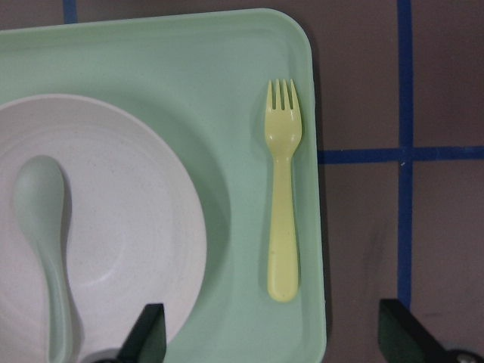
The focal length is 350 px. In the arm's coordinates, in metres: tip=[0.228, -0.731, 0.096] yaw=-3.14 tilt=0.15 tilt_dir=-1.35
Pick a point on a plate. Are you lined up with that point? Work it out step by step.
Plate: at (134, 238)
Going straight down, the gripper lands at: (266, 269)
Offset right in the picture ≈ -0.094 m
Offset up in the picture ≈ 0.022 m
Picture right, in the arm's axes = (cos(yaw), sin(yaw)) = (cos(-3.14), sin(-3.14)) = (-1.000, -0.002)
Picture up, in the arm's axes = (-sin(yaw), cos(yaw)) = (0.002, -1.000)
Move = offset right × picture right + offset up × picture up = -0.094 × (-1.000, -0.002) + 0.022 × (0.002, -1.000) = (0.094, -0.022) m
Goal = tip + move = (0.228, -0.731) + (0.094, -0.022) = (0.322, -0.753) m
Length of the move = √(0.094² + (-0.022)²) = 0.097 m
Lined up (within 0.02 m)? 0.097 ≥ 0.02, so no
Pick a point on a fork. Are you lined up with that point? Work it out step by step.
Fork: at (283, 121)
Going straight down, the gripper lands at: (266, 269)
Offset right in the picture ≈ 0.014 m
Offset up in the picture ≈ 0.103 m
Picture right, in the arm's axes = (cos(yaw), sin(yaw)) = (cos(-3.14), sin(-3.14)) = (-1.000, -0.002)
Picture up, in the arm's axes = (-sin(yaw), cos(yaw)) = (0.002, -1.000)
Move = offset right × picture right + offset up × picture up = 0.014 × (-1.000, -0.002) + 0.103 × (0.002, -1.000) = (-0.014, -0.103) m
Goal = tip + move = (0.228, -0.731) + (-0.014, -0.103) = (0.214, -0.834) m
Length of the move = √((-0.014)² + (-0.103)²) = 0.104 m
Lined up (within 0.02 m)? 0.104 ≥ 0.02, so no
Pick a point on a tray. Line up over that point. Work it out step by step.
Tray: at (190, 75)
Going straight down, the gripper lands at: (266, 269)
Offset right in the picture ≈ -0.051 m
Offset up in the picture ≈ 0.139 m
Picture right, in the arm's axes = (cos(yaw), sin(yaw)) = (cos(-3.14), sin(-3.14)) = (-1.000, -0.002)
Picture up, in the arm's axes = (-sin(yaw), cos(yaw)) = (0.002, -1.000)
Move = offset right × picture right + offset up × picture up = -0.051 × (-1.000, -0.002) + 0.139 × (0.002, -1.000) = (0.051, -0.139) m
Goal = tip + move = (0.228, -0.731) + (0.051, -0.139) = (0.279, -0.870) m
Length of the move = √(0.051² + (-0.139)²) = 0.148 m
Lined up already (within 0.02 m)? 0.148 ≥ 0.02, so no
